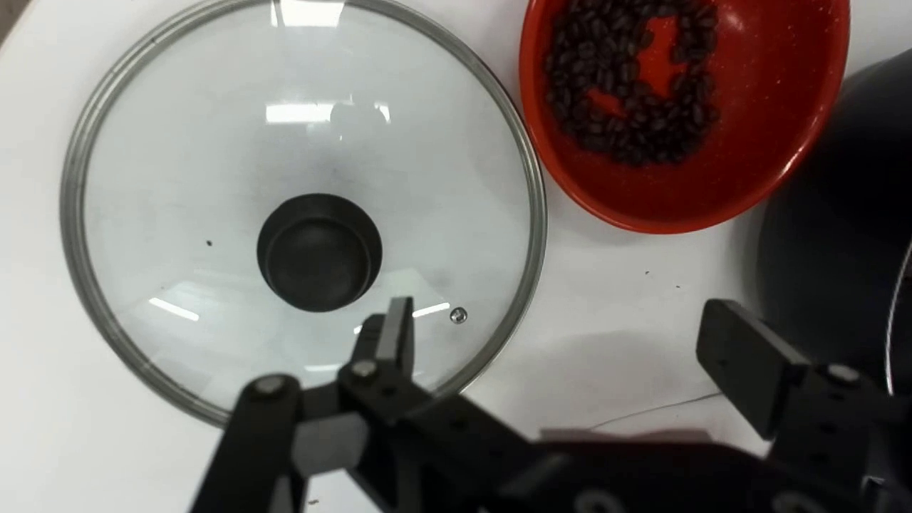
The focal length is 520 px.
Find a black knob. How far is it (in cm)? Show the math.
Pixel: (318, 244)
Edges: (276, 208), (362, 294)
Apparent size = √((362 - 276)² + (294 - 208)²) = 122 px
Physical size ≈ 5.5 cm
Distance = focal length · physical size / apparent size = 520 · 5.5 / 122 = 23.4 cm
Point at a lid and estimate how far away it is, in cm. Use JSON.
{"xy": [302, 175], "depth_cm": 27.0}
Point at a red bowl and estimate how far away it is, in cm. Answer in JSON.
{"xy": [777, 61], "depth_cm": 27.0}
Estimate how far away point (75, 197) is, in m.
0.254
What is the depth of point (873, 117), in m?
0.261
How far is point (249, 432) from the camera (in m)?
0.094
